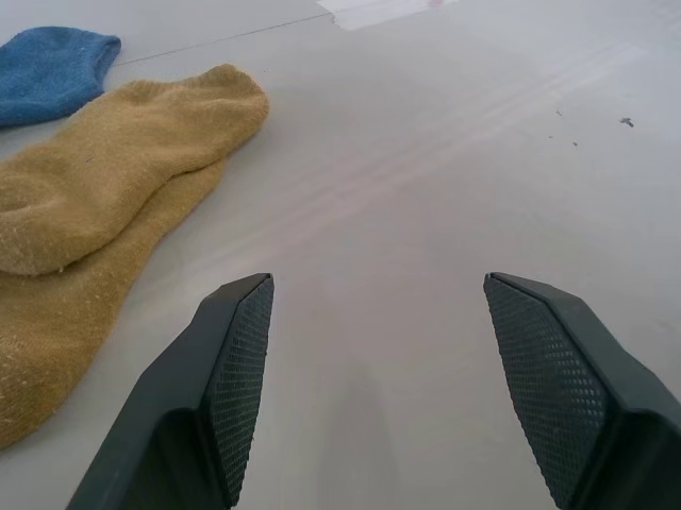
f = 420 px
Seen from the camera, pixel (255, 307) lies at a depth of 0.090 metres.
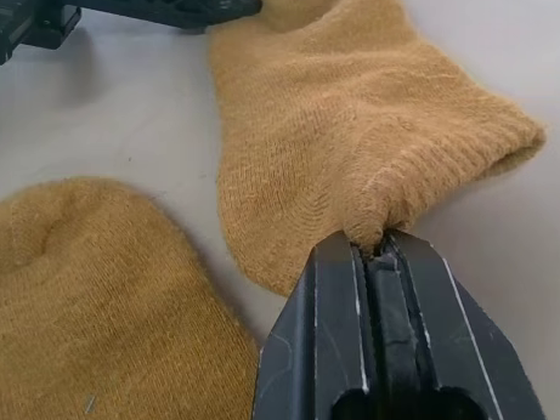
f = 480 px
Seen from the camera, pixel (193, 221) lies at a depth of 0.150 metres.
